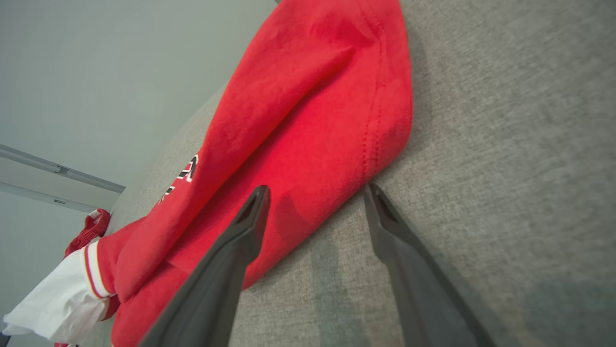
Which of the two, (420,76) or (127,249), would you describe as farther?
(127,249)

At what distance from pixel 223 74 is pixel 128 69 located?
219 millimetres

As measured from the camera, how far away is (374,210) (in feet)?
0.292

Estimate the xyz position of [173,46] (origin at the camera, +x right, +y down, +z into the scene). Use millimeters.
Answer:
(-308, -285, 533)

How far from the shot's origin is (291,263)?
4.71 inches

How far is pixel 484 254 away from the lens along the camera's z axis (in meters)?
0.073

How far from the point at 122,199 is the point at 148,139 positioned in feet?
1.153

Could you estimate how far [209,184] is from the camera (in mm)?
131

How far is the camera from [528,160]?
2.95 inches

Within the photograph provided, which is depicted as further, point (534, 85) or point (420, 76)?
point (420, 76)

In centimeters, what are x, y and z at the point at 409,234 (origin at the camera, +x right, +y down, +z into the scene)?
(3.3, 2.1, 7.7)

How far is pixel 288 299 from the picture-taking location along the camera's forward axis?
0.113 m

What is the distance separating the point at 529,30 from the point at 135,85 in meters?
0.743

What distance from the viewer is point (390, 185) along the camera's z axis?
101mm

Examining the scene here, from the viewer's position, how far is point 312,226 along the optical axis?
11.1 cm

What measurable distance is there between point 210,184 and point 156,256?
0.210 feet

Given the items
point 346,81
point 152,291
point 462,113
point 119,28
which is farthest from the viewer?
point 119,28

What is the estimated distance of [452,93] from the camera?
9.9 centimetres

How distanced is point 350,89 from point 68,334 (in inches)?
11.62

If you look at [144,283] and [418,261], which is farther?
[144,283]

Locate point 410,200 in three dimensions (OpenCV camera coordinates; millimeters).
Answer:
(40, 11, 94)

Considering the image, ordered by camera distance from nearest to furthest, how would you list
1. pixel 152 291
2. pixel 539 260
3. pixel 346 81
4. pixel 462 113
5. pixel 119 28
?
pixel 539 260 → pixel 462 113 → pixel 346 81 → pixel 152 291 → pixel 119 28

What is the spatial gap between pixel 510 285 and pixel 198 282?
8.9 cm
